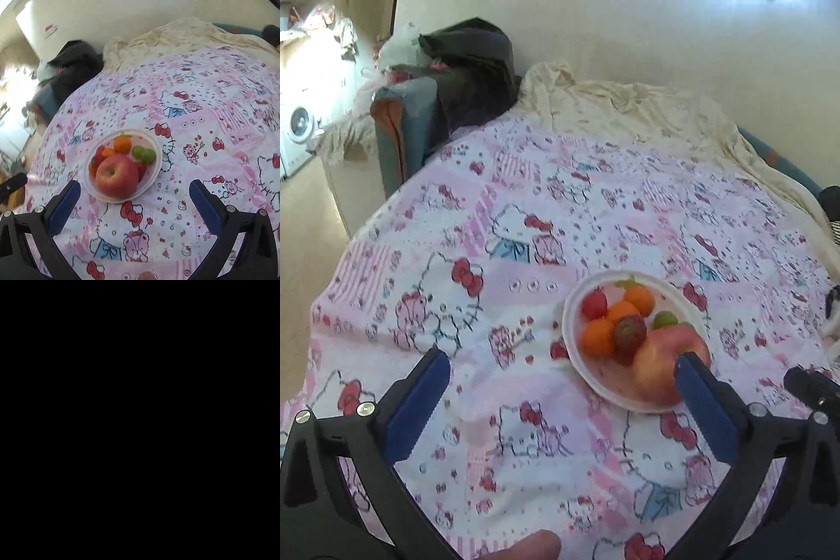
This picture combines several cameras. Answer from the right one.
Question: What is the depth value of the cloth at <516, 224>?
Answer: 392 millimetres.

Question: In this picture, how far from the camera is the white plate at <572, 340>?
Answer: 275 millimetres.

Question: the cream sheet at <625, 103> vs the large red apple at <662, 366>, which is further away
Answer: The cream sheet.

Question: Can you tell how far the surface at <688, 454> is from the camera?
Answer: 210 millimetres.

